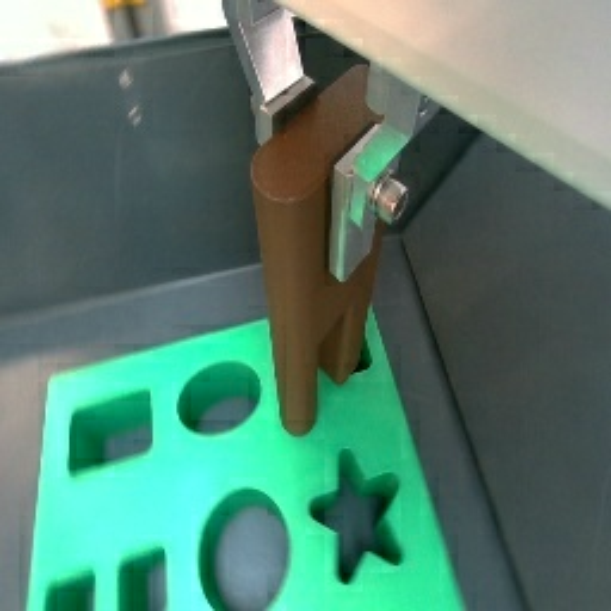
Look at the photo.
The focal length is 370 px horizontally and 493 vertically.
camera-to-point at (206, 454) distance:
233 mm
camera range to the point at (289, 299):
141 mm
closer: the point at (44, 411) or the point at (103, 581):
The point at (103, 581)
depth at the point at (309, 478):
228 mm
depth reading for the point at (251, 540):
255 mm
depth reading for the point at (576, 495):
228 mm
